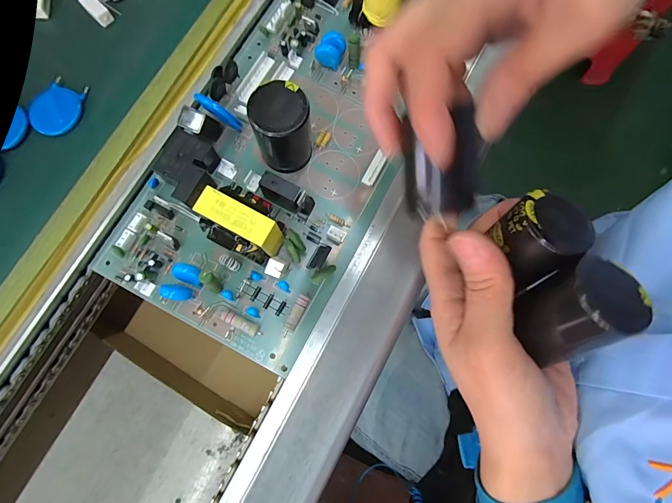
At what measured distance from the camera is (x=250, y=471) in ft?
0.656

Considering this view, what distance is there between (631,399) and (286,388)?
0.575 feet

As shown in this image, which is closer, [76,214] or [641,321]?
[641,321]

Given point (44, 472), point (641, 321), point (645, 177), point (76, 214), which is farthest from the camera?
point (645, 177)

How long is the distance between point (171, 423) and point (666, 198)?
0.376 meters

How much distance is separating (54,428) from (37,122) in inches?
9.75

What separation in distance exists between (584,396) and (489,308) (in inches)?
3.28

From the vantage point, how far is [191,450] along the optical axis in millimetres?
302

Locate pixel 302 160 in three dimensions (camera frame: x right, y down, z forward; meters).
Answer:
(-0.023, -0.062, 0.241)

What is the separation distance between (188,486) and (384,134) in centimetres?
31.8

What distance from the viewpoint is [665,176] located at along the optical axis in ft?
3.514

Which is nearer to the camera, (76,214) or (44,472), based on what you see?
(76,214)

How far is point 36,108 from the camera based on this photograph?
0.768 ft

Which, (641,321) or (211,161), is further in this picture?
(211,161)

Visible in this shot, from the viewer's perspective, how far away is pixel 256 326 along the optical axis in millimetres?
220

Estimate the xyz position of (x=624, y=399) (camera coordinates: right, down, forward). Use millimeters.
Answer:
(138, 71, 171)

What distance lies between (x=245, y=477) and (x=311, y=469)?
38 mm

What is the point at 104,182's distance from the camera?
22.5 centimetres

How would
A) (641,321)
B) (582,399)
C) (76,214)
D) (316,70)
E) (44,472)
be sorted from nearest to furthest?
1. (641,321)
2. (582,399)
3. (76,214)
4. (316,70)
5. (44,472)

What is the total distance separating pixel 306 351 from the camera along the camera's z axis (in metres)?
0.217

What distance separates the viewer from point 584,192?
3.933 ft

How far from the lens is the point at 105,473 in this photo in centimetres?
29.6

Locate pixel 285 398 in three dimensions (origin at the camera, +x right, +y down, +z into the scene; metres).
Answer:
(-0.030, 0.087, 0.211)
